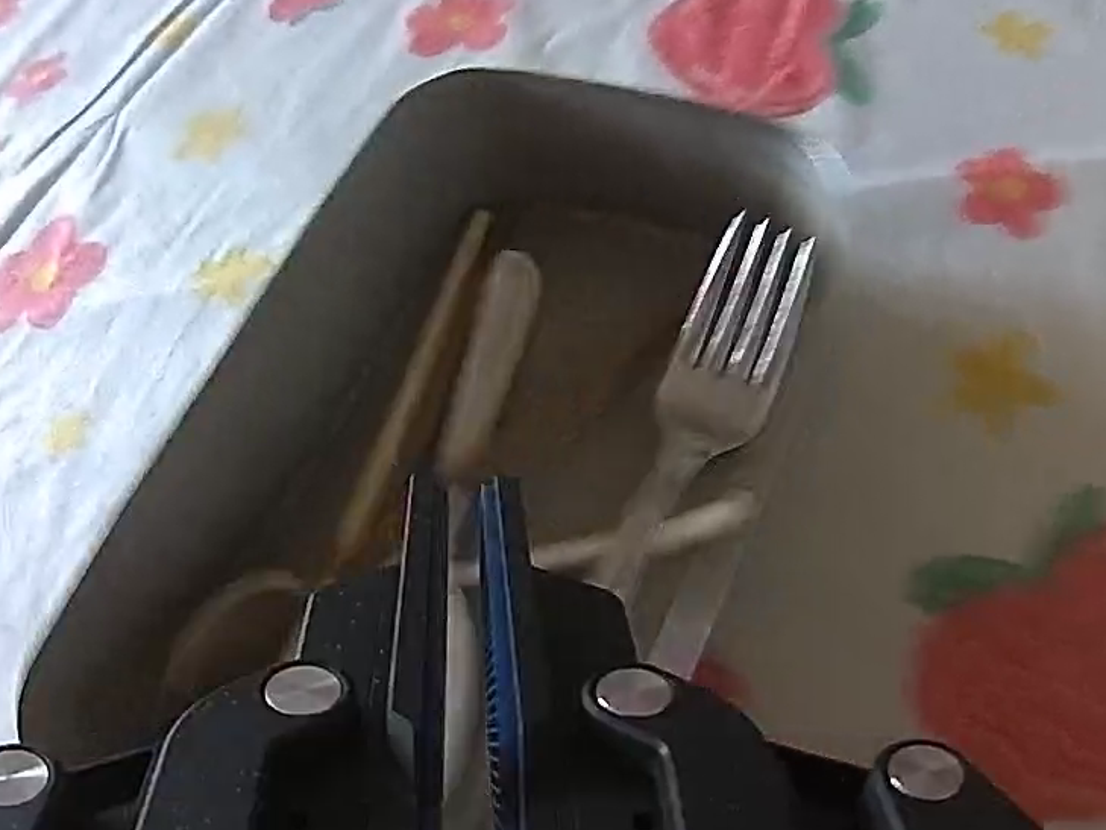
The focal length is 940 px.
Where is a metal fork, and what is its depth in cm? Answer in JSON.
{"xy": [735, 345], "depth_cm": 21.0}
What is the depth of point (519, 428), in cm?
24.0
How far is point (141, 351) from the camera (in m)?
0.290
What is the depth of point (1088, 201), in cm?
23.5
